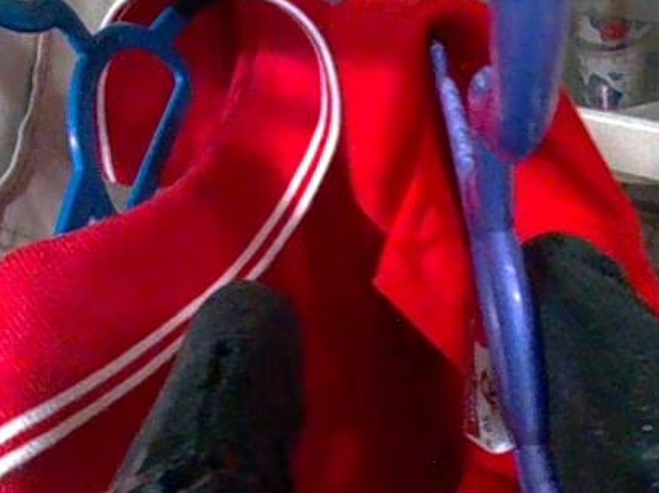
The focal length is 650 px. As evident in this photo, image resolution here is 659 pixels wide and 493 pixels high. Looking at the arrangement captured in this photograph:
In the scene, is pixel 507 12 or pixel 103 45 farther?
pixel 103 45

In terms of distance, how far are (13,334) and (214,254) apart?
5.2 cm

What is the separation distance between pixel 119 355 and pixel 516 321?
0.289 ft

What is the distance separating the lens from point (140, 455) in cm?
6.6

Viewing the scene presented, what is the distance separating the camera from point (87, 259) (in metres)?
0.139

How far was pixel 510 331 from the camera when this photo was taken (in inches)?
3.35

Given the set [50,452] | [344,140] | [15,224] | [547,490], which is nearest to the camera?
[547,490]

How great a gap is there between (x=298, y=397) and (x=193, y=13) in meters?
0.157

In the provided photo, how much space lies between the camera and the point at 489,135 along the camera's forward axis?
0.231ft

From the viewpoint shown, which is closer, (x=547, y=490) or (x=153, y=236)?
(x=547, y=490)

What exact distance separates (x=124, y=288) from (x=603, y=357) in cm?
10.5

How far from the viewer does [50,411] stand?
0.417 ft

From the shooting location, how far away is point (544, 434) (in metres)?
0.084

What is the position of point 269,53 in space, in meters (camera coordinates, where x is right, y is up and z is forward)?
(-0.018, 0.057, 0.195)

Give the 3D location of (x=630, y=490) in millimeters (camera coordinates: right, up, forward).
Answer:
(29, -23, 61)

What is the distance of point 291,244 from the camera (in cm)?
18.0

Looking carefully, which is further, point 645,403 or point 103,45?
point 103,45

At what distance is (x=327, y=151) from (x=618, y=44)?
0.566 meters

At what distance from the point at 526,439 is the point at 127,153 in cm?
15.9

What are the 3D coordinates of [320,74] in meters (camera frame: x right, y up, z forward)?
(-0.002, 0.048, 0.185)

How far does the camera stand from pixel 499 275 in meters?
0.088

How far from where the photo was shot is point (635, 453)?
0.196ft

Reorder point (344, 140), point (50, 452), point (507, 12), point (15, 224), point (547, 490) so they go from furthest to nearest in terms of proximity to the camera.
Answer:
point (15, 224) → point (344, 140) → point (50, 452) → point (547, 490) → point (507, 12)
